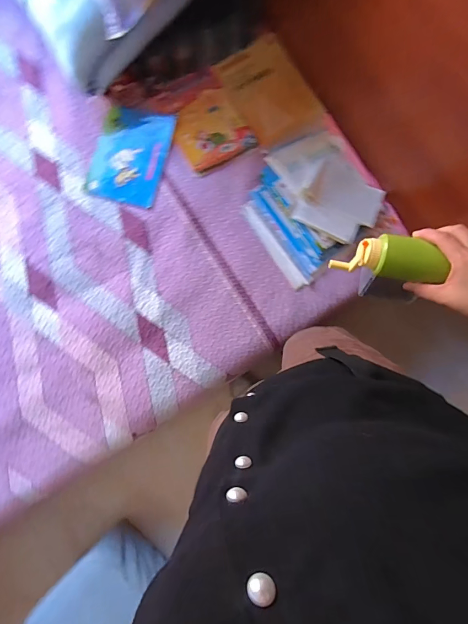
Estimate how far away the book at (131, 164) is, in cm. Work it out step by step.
Endpoints: (142, 113), (116, 202)
Actual span ≈ 27.4 cm
Apparent span = sqrt((142 - 116)^2 + (202 - 113)^2) = 93 px
Focal length ≈ 360 px
Depth = focal length * actual span / apparent span = 360 * 27.4 / 93 = 106.1 cm
